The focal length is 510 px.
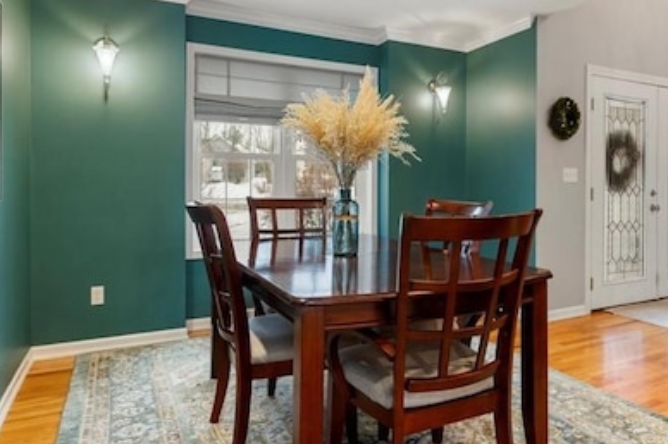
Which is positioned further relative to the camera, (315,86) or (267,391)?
(315,86)

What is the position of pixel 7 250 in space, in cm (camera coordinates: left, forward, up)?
(161, 276, -13)

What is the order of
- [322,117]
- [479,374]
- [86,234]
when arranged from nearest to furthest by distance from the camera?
[479,374] < [322,117] < [86,234]

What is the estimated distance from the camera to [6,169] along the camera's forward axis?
269 centimetres

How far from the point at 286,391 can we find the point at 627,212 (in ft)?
11.3

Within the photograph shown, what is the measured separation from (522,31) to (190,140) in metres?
2.75

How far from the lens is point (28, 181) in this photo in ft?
10.8

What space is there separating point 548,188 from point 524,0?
4.75 ft

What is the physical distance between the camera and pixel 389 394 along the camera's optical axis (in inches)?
60.1

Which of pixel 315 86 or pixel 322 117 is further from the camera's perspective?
pixel 315 86

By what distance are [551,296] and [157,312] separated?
9.73ft

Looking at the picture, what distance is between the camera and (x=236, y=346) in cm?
197

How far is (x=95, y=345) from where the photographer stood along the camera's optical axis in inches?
139

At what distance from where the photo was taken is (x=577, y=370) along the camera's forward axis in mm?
2890

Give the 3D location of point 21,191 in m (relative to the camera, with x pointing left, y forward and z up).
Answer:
(1.76, 3.11, 0.19)

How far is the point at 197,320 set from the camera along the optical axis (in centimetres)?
396

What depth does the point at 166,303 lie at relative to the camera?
371 centimetres

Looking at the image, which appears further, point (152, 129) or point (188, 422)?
point (152, 129)

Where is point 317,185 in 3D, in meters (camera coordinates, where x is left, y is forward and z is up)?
(0.12, 4.27, 0.32)

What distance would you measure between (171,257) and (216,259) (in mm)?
1730

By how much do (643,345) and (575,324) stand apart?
0.59m

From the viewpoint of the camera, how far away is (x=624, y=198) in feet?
14.1

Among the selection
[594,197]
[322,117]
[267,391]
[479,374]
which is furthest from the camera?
[594,197]
